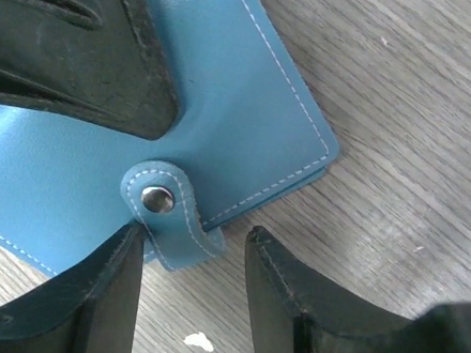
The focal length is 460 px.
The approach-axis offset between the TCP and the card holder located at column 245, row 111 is 1.1 cm.
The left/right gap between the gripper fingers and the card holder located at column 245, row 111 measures 1.5 cm right.
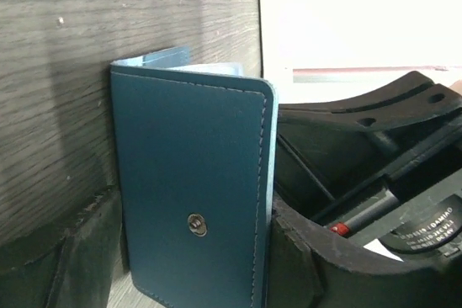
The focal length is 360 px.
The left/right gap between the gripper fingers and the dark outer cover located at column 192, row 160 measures 0.3 cm right.
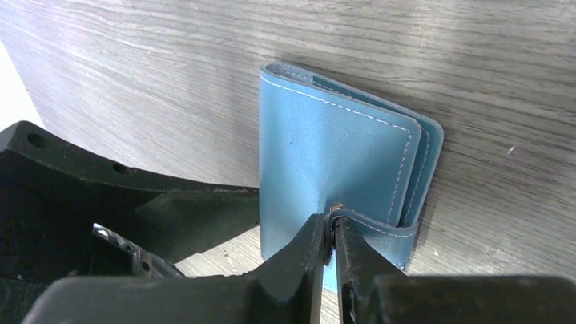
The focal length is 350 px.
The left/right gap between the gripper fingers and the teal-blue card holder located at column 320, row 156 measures 0.3 cm left.
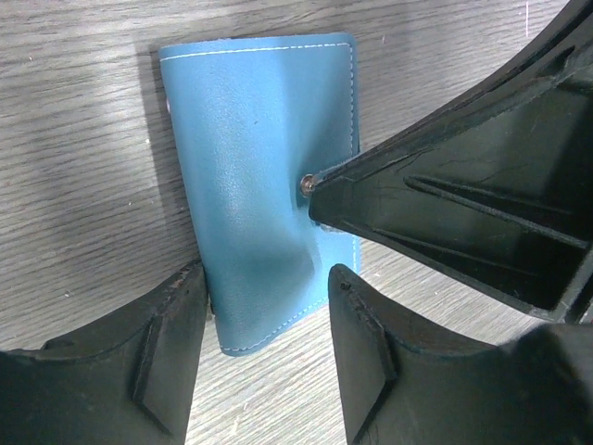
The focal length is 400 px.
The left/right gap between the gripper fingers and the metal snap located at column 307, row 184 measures 1.5 cm right.
